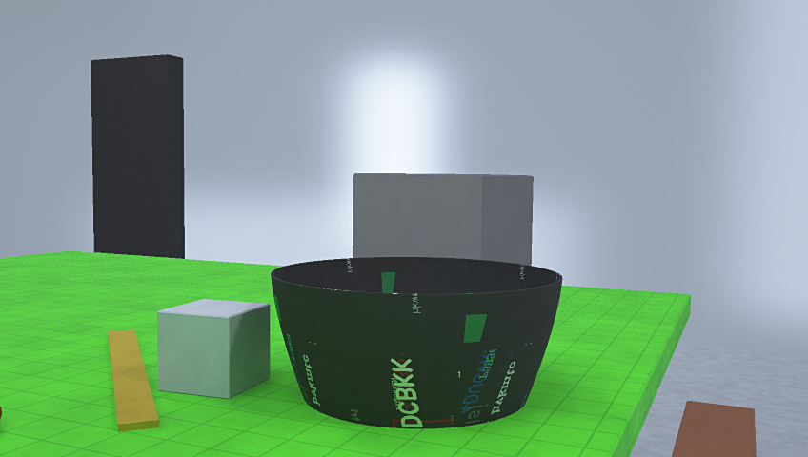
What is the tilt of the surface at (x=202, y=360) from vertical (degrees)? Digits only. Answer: 0
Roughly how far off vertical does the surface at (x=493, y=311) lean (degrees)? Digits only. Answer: 8
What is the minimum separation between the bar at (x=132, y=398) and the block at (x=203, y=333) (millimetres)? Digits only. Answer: 5
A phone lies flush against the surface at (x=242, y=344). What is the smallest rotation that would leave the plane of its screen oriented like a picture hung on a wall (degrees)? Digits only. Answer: 0
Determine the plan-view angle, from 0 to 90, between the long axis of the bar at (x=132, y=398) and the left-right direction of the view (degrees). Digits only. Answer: 68
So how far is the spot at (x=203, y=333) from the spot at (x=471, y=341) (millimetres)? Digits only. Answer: 191
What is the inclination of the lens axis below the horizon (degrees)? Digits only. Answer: 4
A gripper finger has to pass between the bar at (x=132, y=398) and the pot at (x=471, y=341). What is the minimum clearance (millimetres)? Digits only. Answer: 89
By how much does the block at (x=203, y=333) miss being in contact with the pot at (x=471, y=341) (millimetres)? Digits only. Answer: 16
